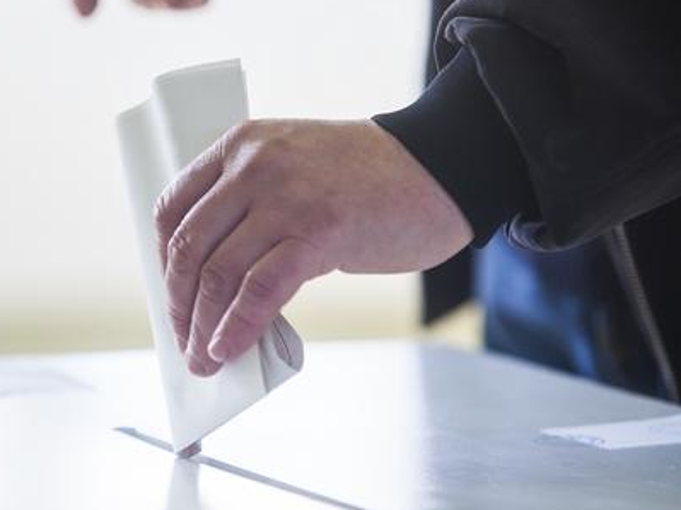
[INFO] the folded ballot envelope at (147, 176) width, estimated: 8cm
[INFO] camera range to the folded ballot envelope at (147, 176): 124cm
